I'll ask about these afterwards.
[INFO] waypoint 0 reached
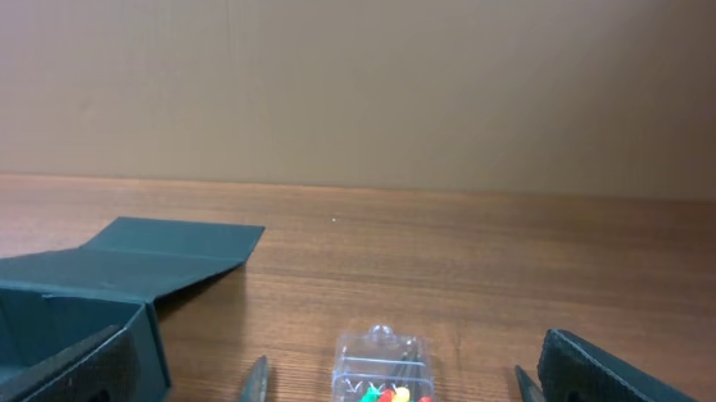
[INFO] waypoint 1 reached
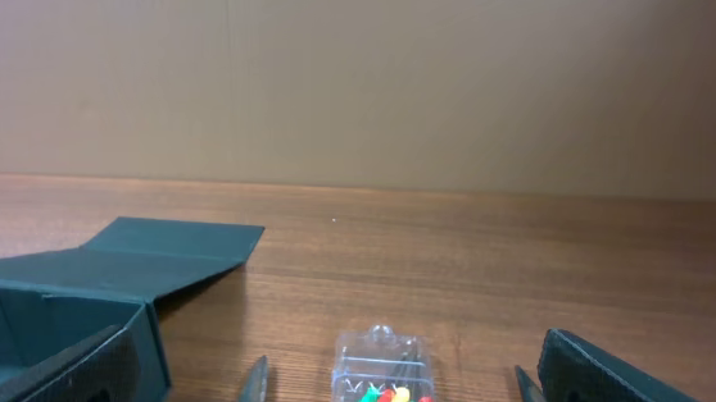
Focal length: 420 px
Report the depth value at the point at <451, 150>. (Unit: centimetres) 61.6 cm
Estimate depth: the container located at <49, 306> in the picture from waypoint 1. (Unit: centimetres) 27.9 cm
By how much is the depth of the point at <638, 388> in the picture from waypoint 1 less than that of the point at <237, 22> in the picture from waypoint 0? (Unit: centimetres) 48.1 cm
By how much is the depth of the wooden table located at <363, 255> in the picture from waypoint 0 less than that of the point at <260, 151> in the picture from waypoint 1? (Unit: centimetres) 15.7 cm
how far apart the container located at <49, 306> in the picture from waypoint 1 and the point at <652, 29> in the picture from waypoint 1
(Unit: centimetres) 69.9 cm
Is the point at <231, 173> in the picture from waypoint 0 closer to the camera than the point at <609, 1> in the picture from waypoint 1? no
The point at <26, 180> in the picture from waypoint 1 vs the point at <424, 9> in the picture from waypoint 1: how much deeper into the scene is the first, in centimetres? 11.0 cm
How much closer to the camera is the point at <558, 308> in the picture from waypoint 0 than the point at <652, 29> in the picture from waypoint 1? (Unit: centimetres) 12.7 cm
